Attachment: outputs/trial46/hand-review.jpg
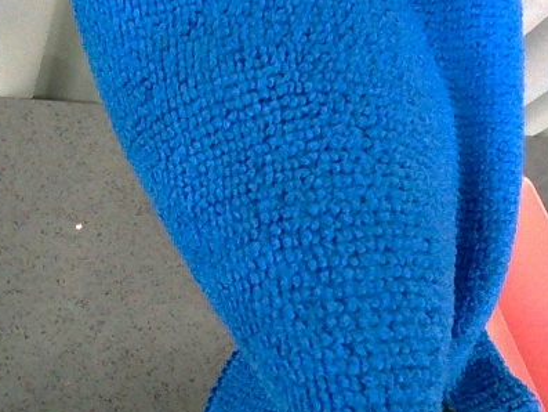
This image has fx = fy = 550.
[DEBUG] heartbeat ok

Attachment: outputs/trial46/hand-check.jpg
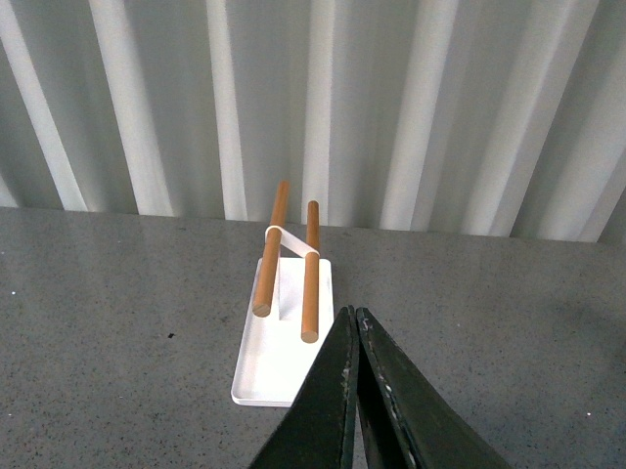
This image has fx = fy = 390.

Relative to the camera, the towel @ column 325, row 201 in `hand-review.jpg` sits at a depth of 0.075 meters.
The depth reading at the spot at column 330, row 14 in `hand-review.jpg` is 0.091 meters.
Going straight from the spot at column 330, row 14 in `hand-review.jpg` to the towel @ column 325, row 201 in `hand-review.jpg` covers 0.034 meters.
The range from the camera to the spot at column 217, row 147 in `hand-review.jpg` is 0.084 meters.
